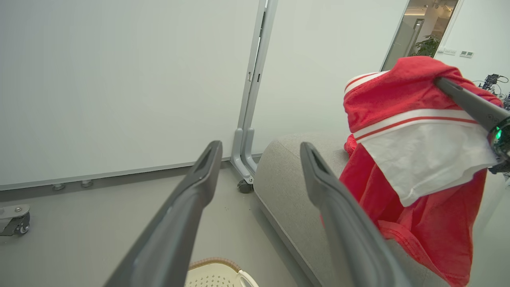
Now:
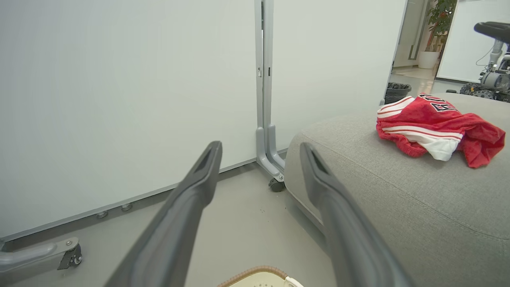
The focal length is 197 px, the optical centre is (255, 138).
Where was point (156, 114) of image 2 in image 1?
[139, 95]
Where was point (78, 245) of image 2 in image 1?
[28, 214]
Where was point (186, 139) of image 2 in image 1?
[164, 126]
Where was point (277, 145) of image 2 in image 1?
[252, 148]
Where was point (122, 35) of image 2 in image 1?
[122, 9]
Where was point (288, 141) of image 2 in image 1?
[263, 147]
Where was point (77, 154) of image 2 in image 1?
[46, 118]
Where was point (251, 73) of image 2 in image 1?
[241, 75]
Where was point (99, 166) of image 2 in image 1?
[67, 135]
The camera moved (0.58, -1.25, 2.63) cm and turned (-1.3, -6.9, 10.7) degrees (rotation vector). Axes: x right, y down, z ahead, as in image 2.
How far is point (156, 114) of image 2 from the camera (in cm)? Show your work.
In image 1: (139, 95)
Lens distortion: small
With the camera's turn undone = (139, 95) rotated by (1.3, 6.9, -10.7) degrees = (163, 112)
Disparity in x = 163 − 156 = 7 px, too small to triangulate
Depth ≈ 66.4 cm
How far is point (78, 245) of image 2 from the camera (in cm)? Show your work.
In image 1: (28, 214)
Lens distortion: too large to triangulate
Depth ≈ 57.2 cm
